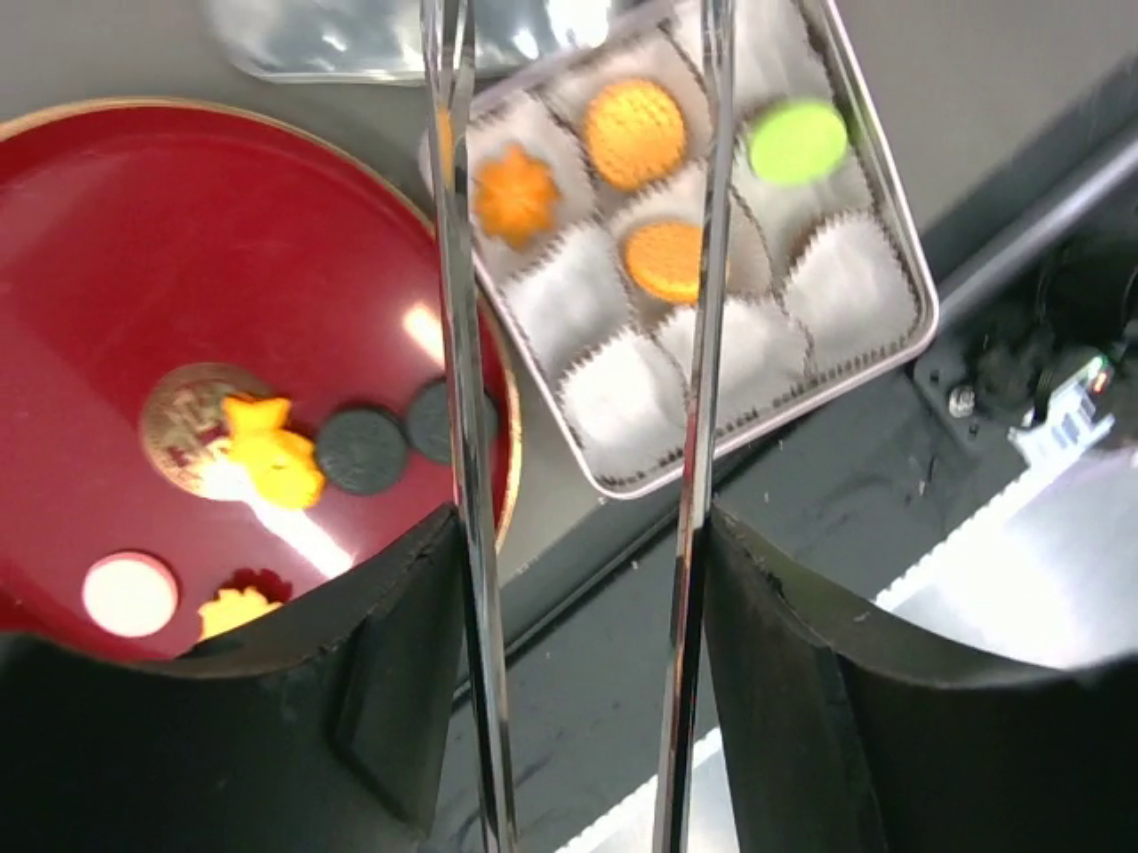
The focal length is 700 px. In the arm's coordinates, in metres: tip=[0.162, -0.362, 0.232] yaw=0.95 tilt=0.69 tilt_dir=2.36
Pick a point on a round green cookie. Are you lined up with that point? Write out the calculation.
Round green cookie: pixel (801, 141)
Where the gripper would land, going straight down: (539, 400)
Error right in the image ≈ 0.126 m
Error up in the image ≈ 0.116 m
Image right, in the arm's axes = (cos(yaw), sin(yaw)) = (cos(0.95), sin(0.95)) = (0.582, 0.813)
Image up, in the arm's axes = (-sin(yaw), cos(yaw)) = (-0.813, 0.582)
Move = error right × image right + error up × image up = 0.126 × (0.582, 0.813) + 0.116 × (-0.813, 0.582) = (-0.021, 0.170) m
Target = tip + move = (0.162, -0.362) + (-0.021, 0.170) = (0.141, -0.192) m
Distance to move = √((-0.021)² + 0.170²) = 0.171 m
Lined up (within 0.02 m)? 0.171 ≥ 0.02, so no
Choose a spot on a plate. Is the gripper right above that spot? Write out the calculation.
Plate: pixel (200, 253)
Where the gripper would land, going straight down: (539, 400)
Error right in the image ≈ -0.157 m
Error up in the image ≈ 0.068 m
Image right, in the arm's axes = (cos(yaw), sin(yaw)) = (cos(0.95), sin(0.95)) = (0.582, 0.813)
Image up, in the arm's axes = (-sin(yaw), cos(yaw)) = (-0.813, 0.582)
Move = error right × image right + error up × image up = -0.157 × (0.582, 0.813) + 0.068 × (-0.813, 0.582) = (-0.147, -0.088) m
Target = tip + move = (0.162, -0.362) + (-0.147, -0.088) = (0.015, -0.450) m
Distance to move = √((-0.147)² + (-0.088)²) = 0.171 m
Lined up (within 0.02 m)? 0.171 ≥ 0.02, so no
